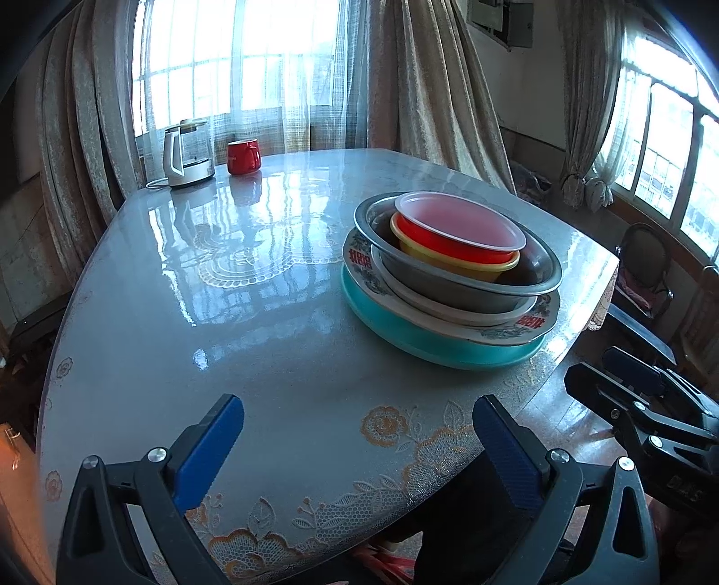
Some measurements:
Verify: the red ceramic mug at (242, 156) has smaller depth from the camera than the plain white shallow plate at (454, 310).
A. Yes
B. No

B.

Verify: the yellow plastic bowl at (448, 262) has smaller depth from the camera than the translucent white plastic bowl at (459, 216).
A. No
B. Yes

B.

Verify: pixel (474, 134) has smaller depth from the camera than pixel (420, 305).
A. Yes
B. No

B.

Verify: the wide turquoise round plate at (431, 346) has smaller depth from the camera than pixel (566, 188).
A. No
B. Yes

B.

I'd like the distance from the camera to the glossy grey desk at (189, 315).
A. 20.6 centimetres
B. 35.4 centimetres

A.

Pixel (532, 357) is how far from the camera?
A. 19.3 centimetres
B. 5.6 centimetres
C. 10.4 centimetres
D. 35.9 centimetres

A.

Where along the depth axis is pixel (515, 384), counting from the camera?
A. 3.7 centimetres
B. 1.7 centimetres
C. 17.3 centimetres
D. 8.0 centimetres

C.

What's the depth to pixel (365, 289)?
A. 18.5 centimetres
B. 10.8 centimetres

A.

